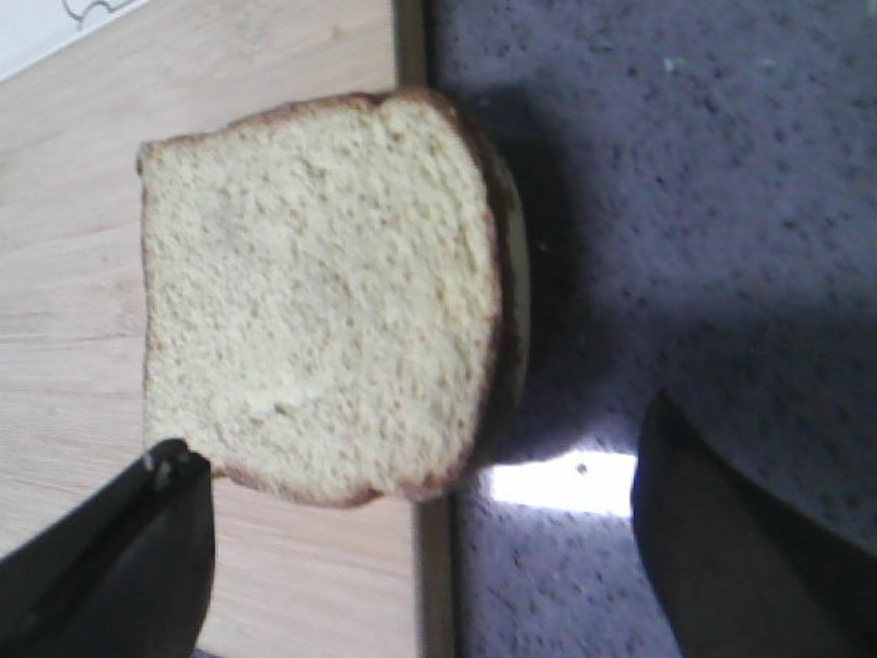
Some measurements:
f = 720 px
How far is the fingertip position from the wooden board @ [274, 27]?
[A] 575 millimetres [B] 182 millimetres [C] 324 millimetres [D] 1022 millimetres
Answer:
[B]
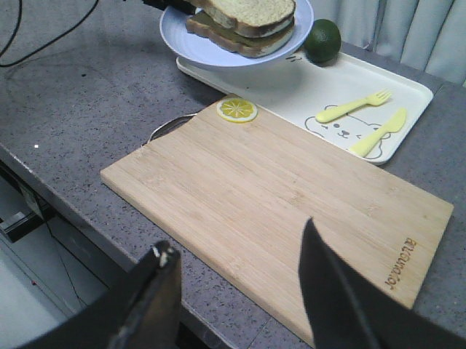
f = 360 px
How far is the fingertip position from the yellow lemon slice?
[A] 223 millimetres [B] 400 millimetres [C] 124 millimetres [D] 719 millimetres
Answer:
[B]
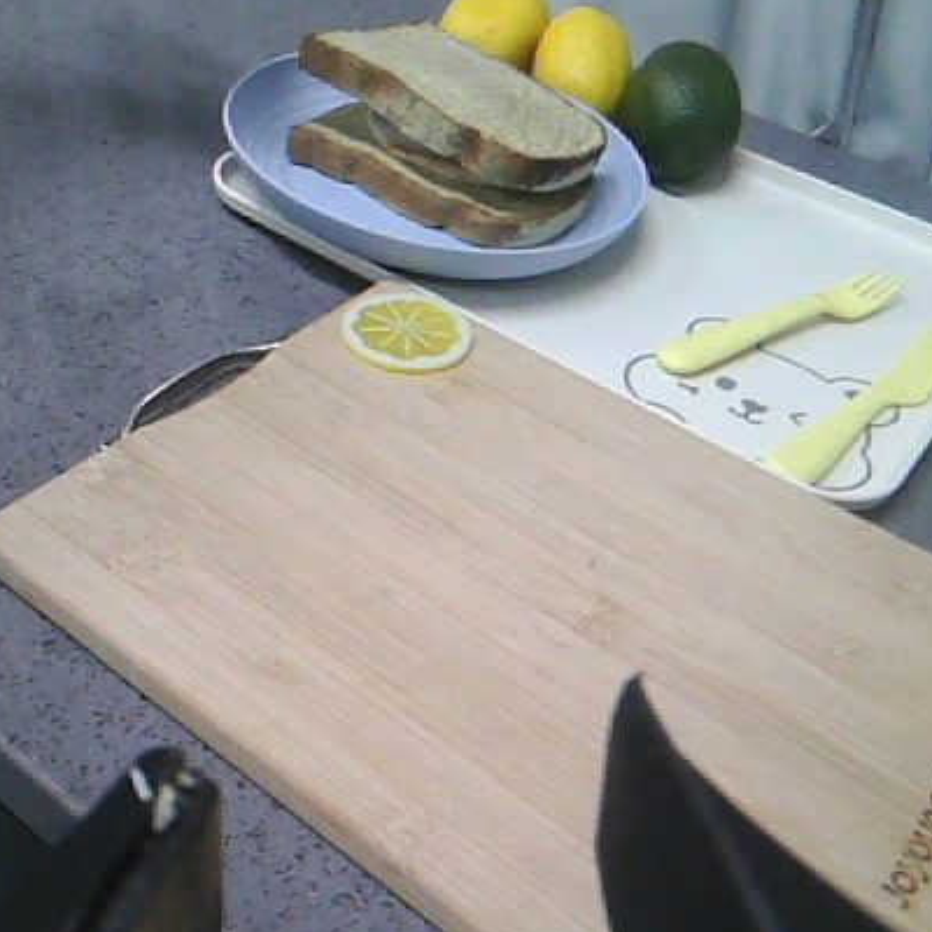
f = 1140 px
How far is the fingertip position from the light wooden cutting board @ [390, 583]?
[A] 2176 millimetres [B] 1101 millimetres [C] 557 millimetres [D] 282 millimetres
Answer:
[D]
